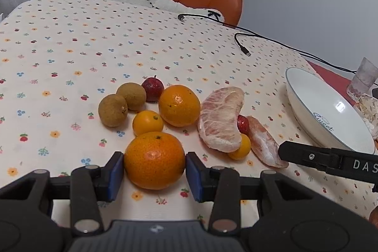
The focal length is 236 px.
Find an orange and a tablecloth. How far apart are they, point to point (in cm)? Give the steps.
Orange: pixel (154, 161), depth ≈ 13.7 cm
Tablecloth: pixel (39, 68), depth ≈ 22.8 cm
Difference across the image ≈ 14.4 cm
Depth difference = 22.8 − 13.7 = 9.1 cm
Total distance = √(difference across the image² + depth difference²) = √(14.4² + 9.1²) = 17.0 cm
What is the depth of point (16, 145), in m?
0.151
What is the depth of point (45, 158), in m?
0.153
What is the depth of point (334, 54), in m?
0.883
